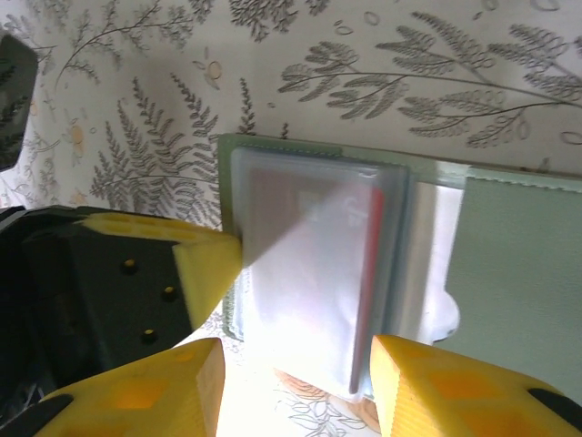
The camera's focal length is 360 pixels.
Please report the distance between the lens and the red card seen at x=366, y=264. Roughly is fine. Write numbers in words.
Twelve centimetres.

Aligning with the wallet seen at x=518, y=264. Lateral correction? Vertical correction? Roughly is fine. Write numbers in words.
Seven centimetres to the right / two centimetres up.

Camera view: the red card seen at x=366, y=264 left or right of the gripper?
Right.

Determine if the end effector, advanced 3.2 centimetres along its pointing direction, would still be short of the wallet seen at x=518, y=264. True or false?
False.

